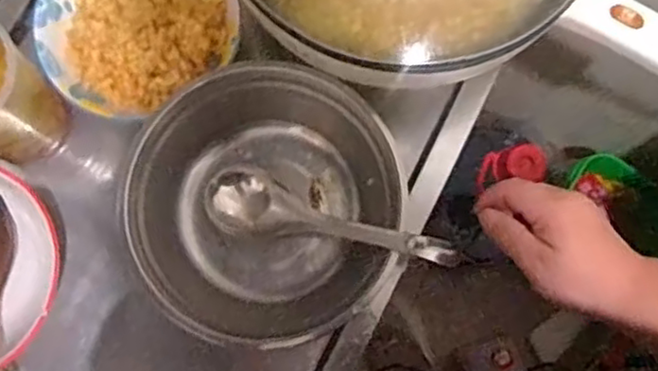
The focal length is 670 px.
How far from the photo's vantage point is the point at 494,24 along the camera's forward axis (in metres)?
0.557

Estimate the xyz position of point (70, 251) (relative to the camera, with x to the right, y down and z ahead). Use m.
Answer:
(-0.232, 0.059, 0.603)

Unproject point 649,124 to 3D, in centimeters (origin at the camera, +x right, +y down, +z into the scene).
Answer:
(53.3, -10.1, 111.8)

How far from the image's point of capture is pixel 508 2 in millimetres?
558

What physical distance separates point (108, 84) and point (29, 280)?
0.186 m

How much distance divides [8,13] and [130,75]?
0.160 metres

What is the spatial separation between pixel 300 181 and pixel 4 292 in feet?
0.888

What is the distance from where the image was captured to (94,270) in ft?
1.992

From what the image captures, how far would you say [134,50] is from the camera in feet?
1.882

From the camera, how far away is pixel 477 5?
558 millimetres

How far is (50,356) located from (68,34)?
0.283 m

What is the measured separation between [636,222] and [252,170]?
85.9 cm

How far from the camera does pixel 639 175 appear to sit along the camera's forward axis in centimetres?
116.1

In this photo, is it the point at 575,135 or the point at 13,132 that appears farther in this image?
the point at 575,135

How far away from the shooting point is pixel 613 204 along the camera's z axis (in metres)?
1.207

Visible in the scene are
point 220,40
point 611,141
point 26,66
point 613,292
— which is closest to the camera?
point 613,292

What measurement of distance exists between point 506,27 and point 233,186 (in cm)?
26.6

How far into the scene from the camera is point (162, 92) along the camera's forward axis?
1.937 feet

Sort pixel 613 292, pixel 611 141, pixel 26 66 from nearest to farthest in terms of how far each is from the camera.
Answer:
1. pixel 613 292
2. pixel 26 66
3. pixel 611 141

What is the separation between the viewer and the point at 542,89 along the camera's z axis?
118.7cm

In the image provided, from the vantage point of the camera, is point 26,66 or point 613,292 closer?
point 613,292

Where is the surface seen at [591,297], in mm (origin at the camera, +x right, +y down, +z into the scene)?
(169, 72, 431)

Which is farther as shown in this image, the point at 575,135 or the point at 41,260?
the point at 575,135
